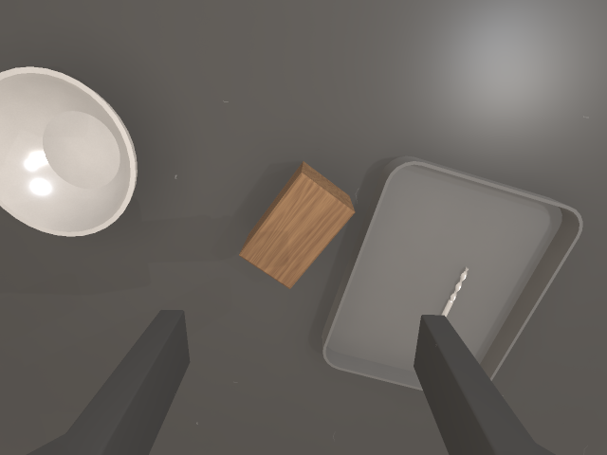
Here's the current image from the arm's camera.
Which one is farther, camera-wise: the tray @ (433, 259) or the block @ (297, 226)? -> The tray
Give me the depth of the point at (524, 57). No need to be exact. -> 211 millimeters
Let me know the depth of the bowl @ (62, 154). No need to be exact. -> 234 millimeters
